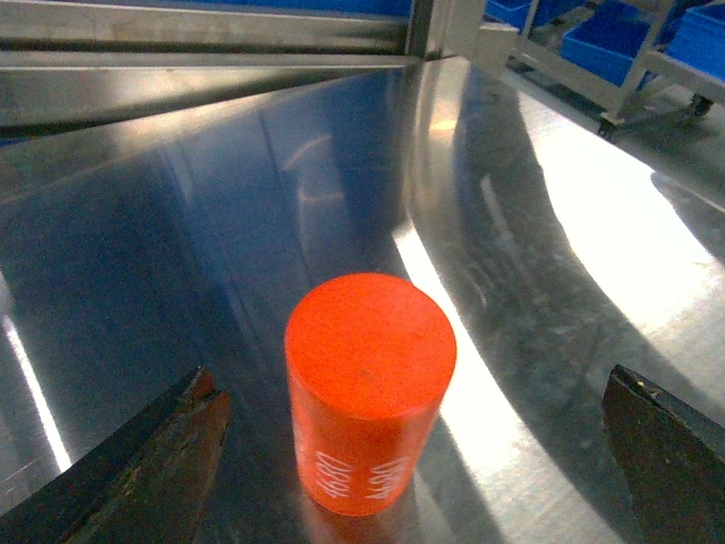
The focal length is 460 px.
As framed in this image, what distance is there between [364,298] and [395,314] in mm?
11

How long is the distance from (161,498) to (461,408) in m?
0.162

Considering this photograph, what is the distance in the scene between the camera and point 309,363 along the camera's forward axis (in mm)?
121

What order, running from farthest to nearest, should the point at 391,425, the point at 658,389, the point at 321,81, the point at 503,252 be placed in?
the point at 321,81 > the point at 503,252 > the point at 391,425 > the point at 658,389

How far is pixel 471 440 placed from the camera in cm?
20.4

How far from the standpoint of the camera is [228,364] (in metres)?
0.220

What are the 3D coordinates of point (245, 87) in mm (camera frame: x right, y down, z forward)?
(-112, -176, 410)

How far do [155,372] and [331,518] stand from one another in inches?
4.22

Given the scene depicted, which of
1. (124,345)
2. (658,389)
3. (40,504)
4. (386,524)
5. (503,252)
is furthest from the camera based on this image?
(503,252)

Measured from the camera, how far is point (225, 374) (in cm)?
21.5

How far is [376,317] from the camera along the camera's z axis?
130 millimetres

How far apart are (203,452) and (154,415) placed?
0.53 inches

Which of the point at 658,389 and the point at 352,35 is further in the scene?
the point at 352,35

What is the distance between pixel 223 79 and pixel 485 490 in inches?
14.96

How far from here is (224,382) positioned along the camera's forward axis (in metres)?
0.212

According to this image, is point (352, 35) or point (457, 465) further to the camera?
point (352, 35)

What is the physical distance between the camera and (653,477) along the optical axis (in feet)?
0.273

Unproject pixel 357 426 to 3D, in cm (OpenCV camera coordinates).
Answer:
(-0.3, 3.7, 11.6)

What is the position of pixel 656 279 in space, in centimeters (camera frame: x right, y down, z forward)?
(18.4, -0.2, 29.0)

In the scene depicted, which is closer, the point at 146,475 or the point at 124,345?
the point at 146,475

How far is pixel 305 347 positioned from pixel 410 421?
34 mm

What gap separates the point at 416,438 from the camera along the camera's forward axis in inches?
5.13

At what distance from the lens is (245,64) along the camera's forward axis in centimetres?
40.9
